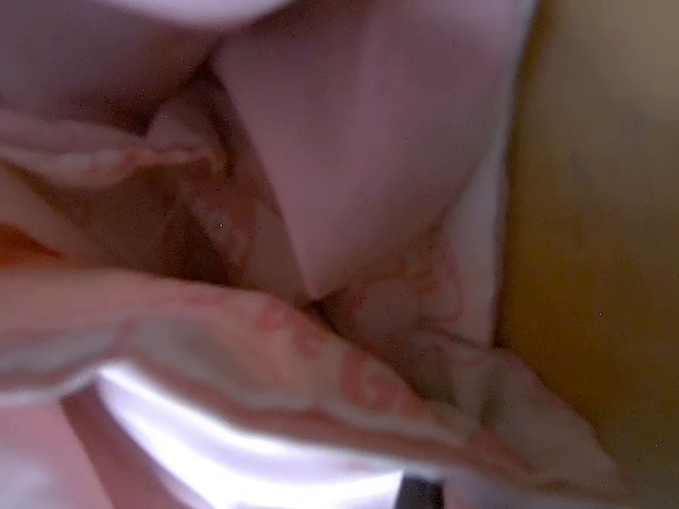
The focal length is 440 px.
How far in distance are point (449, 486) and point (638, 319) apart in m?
0.04

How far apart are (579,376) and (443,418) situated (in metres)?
0.03

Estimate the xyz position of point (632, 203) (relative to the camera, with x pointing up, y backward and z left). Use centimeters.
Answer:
(0.6, -4.9, -3.7)

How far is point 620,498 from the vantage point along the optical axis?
0.07m

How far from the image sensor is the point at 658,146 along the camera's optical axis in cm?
4.3

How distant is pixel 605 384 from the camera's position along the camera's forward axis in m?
0.07

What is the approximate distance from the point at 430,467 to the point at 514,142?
53 millimetres

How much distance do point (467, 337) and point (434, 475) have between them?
0.072 ft

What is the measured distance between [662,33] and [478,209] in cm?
3.6

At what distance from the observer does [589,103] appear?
4.7 cm

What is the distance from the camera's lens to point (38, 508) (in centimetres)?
11.5

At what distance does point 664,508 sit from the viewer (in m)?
0.07

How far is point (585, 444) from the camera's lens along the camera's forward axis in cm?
7.2

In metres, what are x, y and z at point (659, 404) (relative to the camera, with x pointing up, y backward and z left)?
(-0.021, -0.059, -0.047)

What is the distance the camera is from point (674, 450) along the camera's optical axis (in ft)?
0.20

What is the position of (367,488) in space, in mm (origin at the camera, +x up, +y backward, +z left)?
(-42, -93, -7)

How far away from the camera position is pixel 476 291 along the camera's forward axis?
7.6cm
